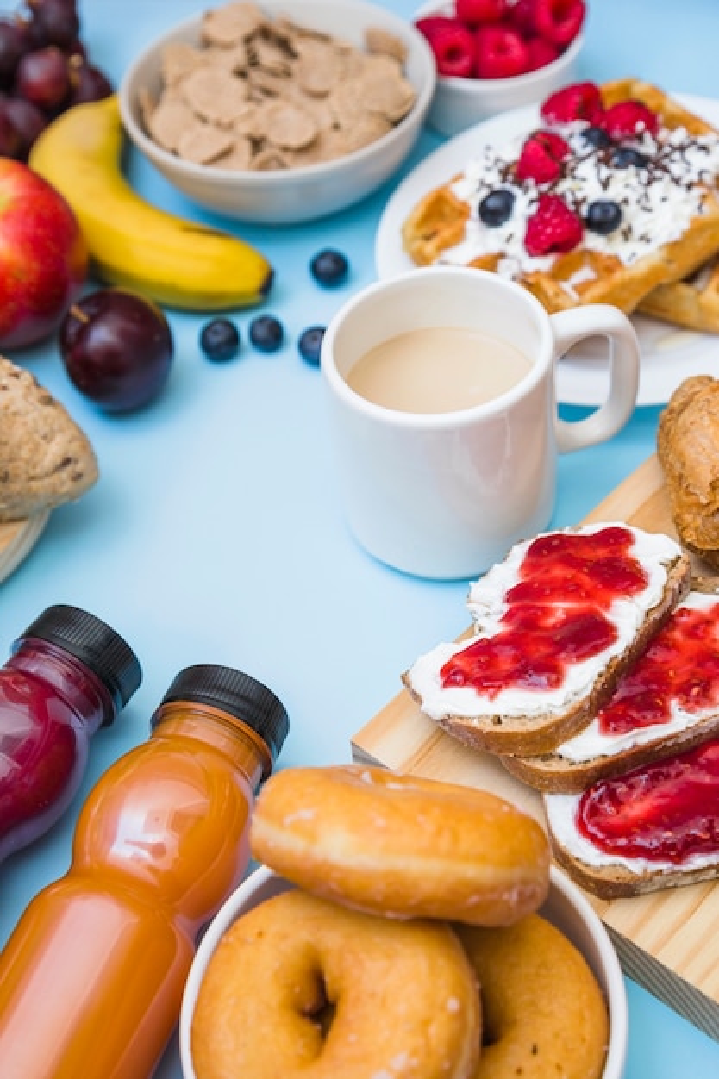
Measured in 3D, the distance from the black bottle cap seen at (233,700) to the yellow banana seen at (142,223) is two hundred ninety-three millimetres.
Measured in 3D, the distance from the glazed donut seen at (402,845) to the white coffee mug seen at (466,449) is one hundred ninety-three millimetres.
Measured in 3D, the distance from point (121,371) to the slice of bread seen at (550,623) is two hundred forty-two millimetres.
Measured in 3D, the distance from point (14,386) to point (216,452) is ninety-seven millimetres.
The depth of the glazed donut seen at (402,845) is five hundred fifty-two millimetres.
